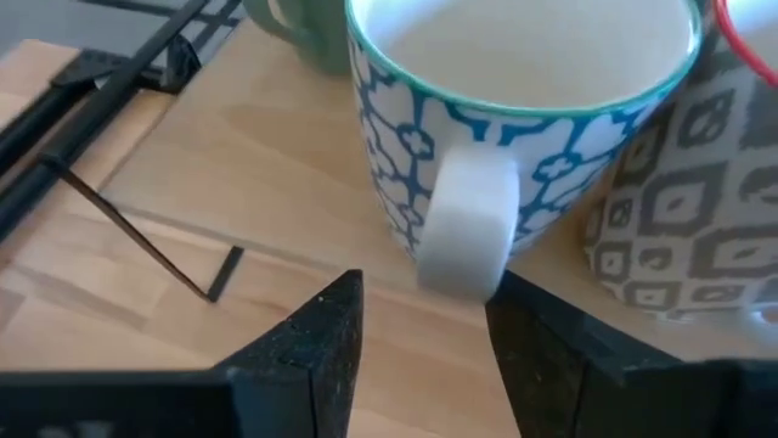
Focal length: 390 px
Query: Sorting the white handle and the blue-patterned mug at (471,141) by pixel row counted from the top, smallest first, which ends up first in the list: the blue-patterned mug at (471,141) or the white handle?
Result: the blue-patterned mug
Query: After rotating the photo 90 degrees counterclockwise, is the grey patterned mug at (682,226) higher or lower than the blue-patterned mug at (471,141)?
Result: higher
Query: A tight bounding box around the grey patterned mug at (682,226) must grow to also include the white handle. Which side edge has to be pushed outward, the left or right one?
Result: left
Query: If paint floods the photo upward from the bottom, does the blue-patterned mug at (471,141) stay clear of it longer than the white handle?
Result: yes
Query: Would `dist(the white handle) < dist(the grey patterned mug at (682,226))` evaluate to true, with dist measured from the camera?
Result: yes
